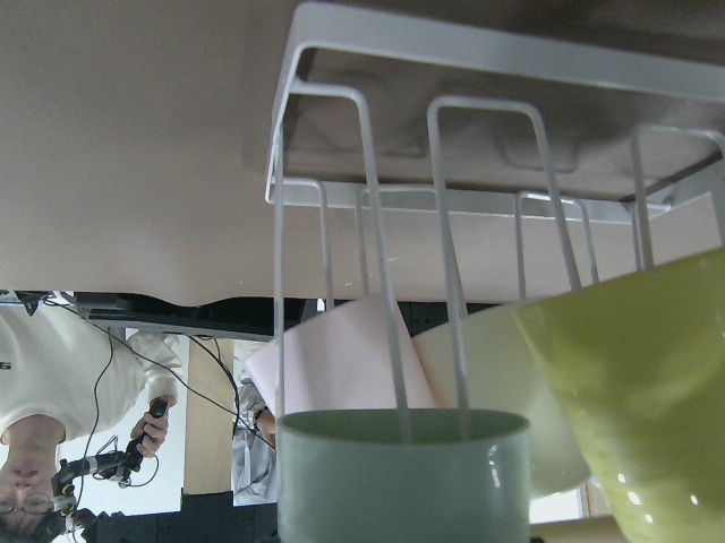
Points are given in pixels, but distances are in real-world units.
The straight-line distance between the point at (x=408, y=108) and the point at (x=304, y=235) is 17.5 centimetres.
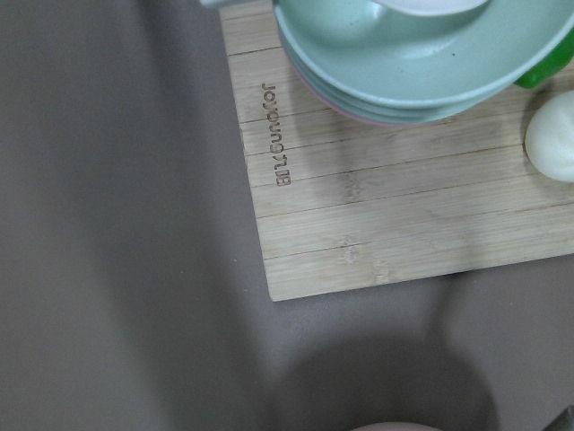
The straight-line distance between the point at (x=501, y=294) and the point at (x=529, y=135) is 12.4 centimetres.
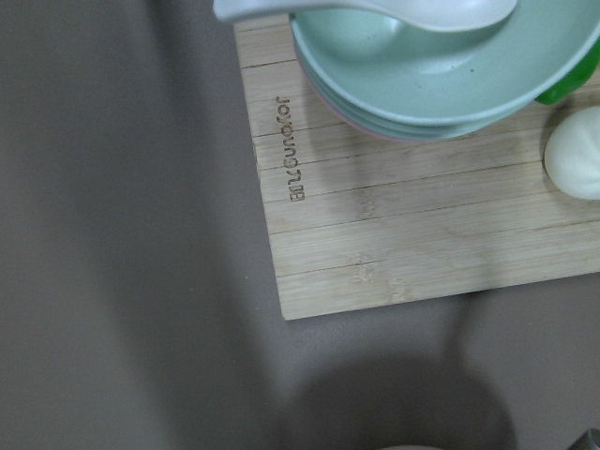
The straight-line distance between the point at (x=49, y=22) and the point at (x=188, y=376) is 27.1 centimetres.
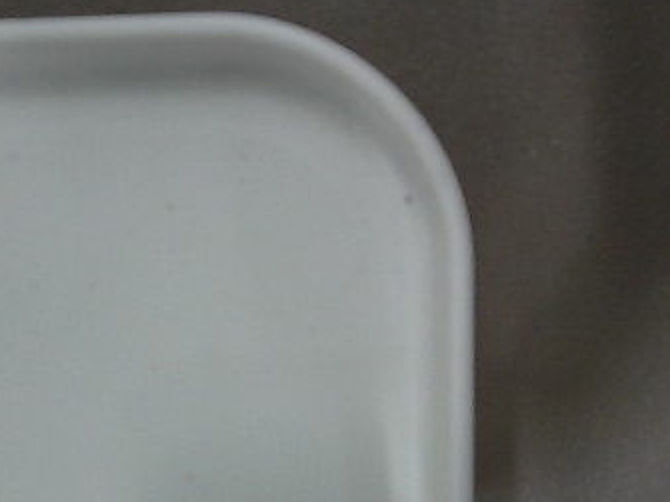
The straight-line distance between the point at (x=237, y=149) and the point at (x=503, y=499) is 8.1 centimetres.
